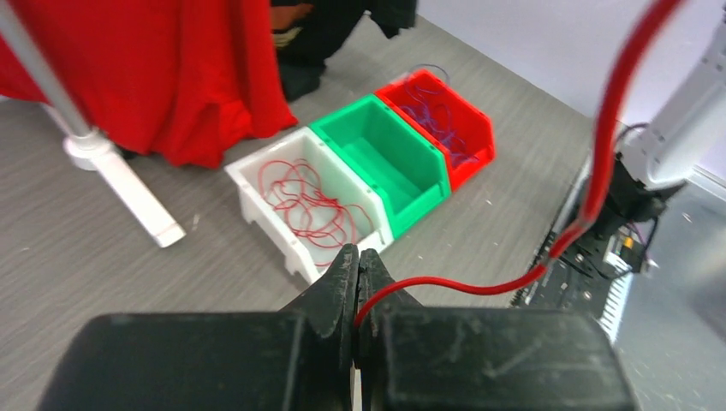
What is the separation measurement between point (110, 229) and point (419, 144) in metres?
0.401

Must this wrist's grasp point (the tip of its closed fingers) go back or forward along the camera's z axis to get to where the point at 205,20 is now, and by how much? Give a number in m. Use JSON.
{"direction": "forward", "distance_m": 0.161}

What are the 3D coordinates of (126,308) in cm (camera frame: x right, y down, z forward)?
(-25.4, 10.8, 39.4)

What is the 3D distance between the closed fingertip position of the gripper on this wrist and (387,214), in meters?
0.305

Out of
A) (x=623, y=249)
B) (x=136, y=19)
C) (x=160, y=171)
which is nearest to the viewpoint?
(x=136, y=19)

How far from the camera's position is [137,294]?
0.403m

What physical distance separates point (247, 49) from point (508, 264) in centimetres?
42.5

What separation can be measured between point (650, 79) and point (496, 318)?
0.861 metres

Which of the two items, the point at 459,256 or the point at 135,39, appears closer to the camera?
the point at 135,39

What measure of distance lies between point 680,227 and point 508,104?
1.178 ft

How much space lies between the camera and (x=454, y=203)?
1.838 ft

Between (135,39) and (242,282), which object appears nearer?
(135,39)

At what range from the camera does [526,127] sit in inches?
27.26

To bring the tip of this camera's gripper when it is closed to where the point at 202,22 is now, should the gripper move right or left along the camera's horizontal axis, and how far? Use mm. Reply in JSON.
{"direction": "left", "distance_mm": 133}

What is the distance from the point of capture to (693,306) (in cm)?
53.8

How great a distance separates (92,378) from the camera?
0.031 meters

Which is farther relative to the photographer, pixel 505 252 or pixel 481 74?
pixel 481 74

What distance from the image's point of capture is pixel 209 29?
31.7 cm

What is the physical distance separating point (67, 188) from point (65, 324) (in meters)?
0.172

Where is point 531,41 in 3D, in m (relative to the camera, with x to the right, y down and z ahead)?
(0.343, -0.338, 0.747)

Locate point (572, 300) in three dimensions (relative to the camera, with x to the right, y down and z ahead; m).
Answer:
(0.288, 0.128, 0.505)

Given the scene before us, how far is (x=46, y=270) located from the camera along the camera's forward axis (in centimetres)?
39.8

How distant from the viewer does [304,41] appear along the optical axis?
60.4cm

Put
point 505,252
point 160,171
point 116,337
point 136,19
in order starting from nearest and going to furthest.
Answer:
point 116,337 → point 136,19 → point 160,171 → point 505,252

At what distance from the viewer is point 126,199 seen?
1.438ft

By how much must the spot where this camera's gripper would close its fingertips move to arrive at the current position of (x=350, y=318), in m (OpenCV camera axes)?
(0.000, 0.008, -0.063)

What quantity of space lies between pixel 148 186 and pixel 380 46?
502 millimetres
